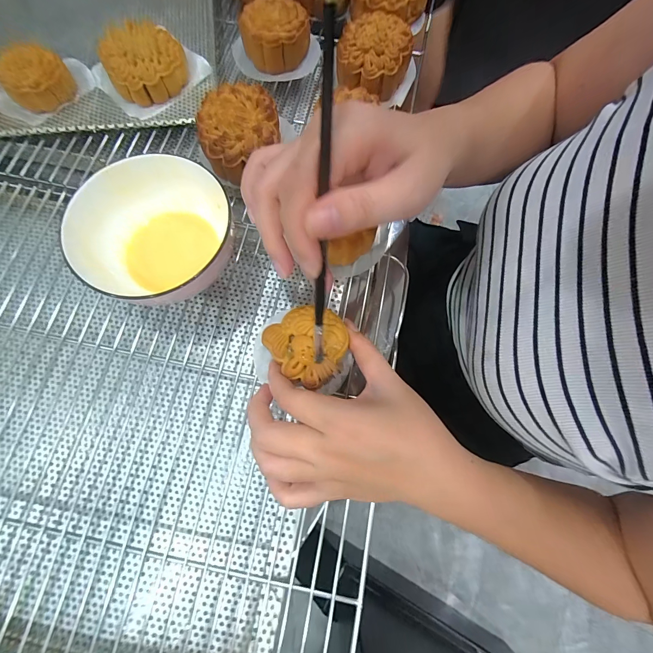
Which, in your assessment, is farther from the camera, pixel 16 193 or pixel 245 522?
pixel 16 193

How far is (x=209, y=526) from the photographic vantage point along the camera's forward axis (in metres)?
0.245

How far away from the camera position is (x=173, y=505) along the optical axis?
0.816ft

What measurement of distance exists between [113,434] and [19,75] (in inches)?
13.81

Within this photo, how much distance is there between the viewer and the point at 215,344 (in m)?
0.286

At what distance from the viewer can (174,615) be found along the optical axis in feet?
0.745

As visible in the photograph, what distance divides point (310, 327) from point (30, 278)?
259 millimetres

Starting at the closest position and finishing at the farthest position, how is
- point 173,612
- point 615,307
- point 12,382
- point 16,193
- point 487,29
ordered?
1. point 615,307
2. point 173,612
3. point 12,382
4. point 16,193
5. point 487,29

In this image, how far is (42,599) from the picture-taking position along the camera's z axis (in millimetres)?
227

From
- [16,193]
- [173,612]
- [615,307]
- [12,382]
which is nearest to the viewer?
[615,307]

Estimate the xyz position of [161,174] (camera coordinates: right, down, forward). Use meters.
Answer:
(-0.129, -0.119, 0.246)

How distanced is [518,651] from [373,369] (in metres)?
1.105

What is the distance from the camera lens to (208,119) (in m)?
0.283

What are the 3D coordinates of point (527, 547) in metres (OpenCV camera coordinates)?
(0.147, 0.161, 0.229)

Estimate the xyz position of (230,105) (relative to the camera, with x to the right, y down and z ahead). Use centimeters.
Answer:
(-8.7, -20.1, 28.5)

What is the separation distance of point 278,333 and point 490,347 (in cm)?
16.2

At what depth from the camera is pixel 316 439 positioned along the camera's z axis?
0.638 ft

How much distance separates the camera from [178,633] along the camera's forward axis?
0.734 ft

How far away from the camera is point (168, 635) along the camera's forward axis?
0.223m

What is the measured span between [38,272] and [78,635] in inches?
11.11

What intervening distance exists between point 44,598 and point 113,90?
460 mm

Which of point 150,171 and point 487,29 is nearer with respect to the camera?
point 150,171

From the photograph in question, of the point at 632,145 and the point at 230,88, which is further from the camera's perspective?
the point at 230,88
